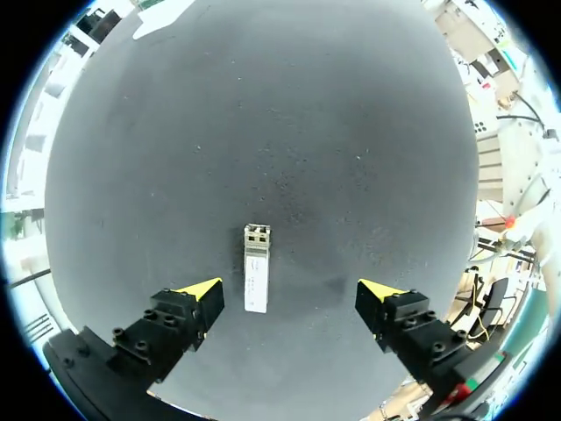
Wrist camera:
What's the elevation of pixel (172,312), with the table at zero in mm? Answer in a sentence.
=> Pixel (172,312) is 50 mm above the table.
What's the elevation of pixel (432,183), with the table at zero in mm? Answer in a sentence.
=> Relative to the table, the height of pixel (432,183) is 0 mm.
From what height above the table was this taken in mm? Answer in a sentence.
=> The camera is 108 mm above the table.
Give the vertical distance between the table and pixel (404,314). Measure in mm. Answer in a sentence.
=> Pixel (404,314) is 51 mm above the table.
